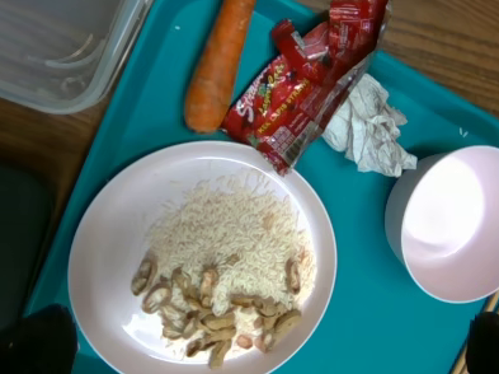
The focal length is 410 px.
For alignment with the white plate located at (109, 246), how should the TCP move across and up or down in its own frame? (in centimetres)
left by 11.0; down by 9.0

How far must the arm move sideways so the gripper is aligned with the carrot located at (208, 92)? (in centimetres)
left by 4.0

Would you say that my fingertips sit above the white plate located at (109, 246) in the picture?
no

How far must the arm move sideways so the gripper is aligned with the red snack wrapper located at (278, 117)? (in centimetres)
right by 0.5

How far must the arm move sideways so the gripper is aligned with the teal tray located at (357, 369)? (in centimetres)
right by 7.4

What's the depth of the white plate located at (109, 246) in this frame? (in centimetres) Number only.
28.0

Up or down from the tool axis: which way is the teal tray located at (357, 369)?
down

